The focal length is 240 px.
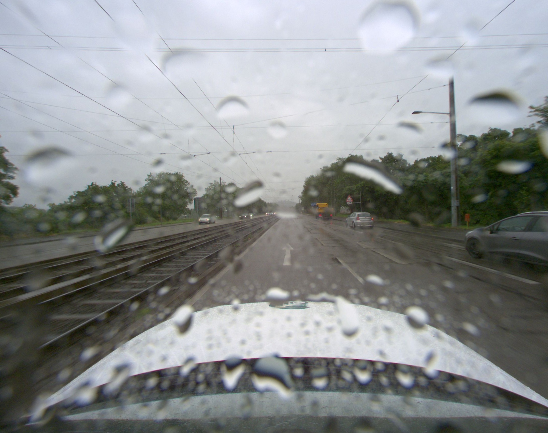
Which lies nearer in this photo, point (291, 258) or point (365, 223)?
point (291, 258)

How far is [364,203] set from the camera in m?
38.7

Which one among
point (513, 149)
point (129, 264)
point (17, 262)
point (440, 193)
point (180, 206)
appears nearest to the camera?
point (129, 264)

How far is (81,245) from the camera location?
48.5 ft

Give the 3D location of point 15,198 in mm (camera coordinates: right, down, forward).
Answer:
(-21830, -1567, 21593)

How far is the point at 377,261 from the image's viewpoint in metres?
6.94

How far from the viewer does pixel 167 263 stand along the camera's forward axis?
8.44 metres

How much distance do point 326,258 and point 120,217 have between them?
3537cm

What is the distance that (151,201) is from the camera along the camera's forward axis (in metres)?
72.9

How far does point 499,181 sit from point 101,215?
132 ft

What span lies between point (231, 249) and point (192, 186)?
76036 mm

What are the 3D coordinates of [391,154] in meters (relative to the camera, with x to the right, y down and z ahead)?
(23.75, -12.26, 47.39)

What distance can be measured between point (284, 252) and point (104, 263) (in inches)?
254

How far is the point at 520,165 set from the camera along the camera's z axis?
10.3 m

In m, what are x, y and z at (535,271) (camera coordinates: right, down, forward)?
(6.24, 1.28, 5.51)

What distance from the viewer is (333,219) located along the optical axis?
39.8 m

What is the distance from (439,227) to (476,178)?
14.7 feet

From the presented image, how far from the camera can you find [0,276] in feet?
23.4

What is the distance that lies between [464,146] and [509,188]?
89.3 feet

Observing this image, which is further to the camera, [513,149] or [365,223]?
[365,223]

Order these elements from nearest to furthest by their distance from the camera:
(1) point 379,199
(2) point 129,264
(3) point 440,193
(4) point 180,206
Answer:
1. (2) point 129,264
2. (3) point 440,193
3. (1) point 379,199
4. (4) point 180,206

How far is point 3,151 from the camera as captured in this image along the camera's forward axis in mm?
20253

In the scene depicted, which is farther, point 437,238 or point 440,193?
point 440,193
